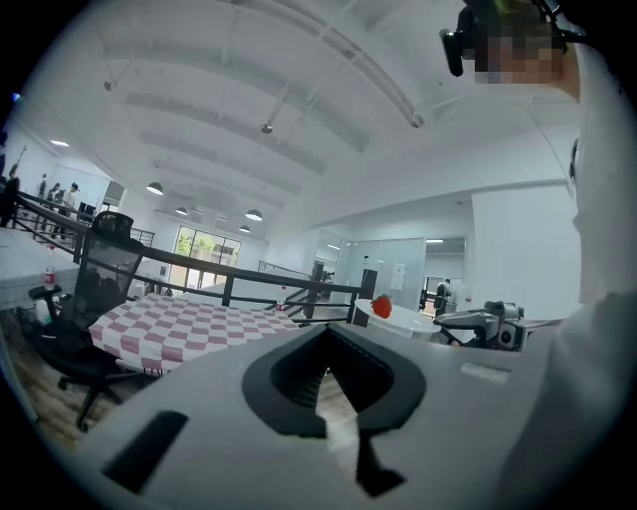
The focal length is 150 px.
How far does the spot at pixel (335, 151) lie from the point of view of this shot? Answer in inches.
About 125.6 inches.

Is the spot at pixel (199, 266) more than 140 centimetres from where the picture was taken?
No.

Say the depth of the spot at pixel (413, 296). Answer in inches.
About 132.7 inches.

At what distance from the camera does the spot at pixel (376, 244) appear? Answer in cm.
About 467.9 centimetres.

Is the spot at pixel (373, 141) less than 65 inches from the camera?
No.

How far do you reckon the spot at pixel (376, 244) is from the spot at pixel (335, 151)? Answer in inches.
About 116.3 inches.

